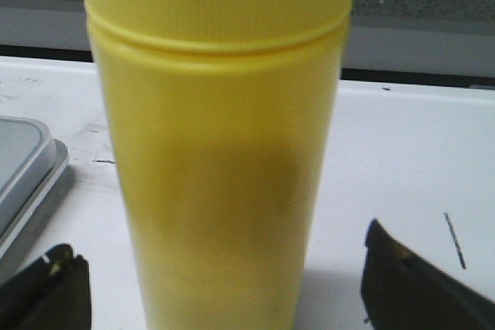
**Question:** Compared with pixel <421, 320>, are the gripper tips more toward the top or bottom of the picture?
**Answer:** top

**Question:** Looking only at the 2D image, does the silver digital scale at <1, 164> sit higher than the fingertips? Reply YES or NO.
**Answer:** YES

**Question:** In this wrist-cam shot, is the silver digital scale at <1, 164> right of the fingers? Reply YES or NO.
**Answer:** NO

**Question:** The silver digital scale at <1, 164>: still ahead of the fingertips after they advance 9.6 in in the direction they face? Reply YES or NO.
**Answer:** NO

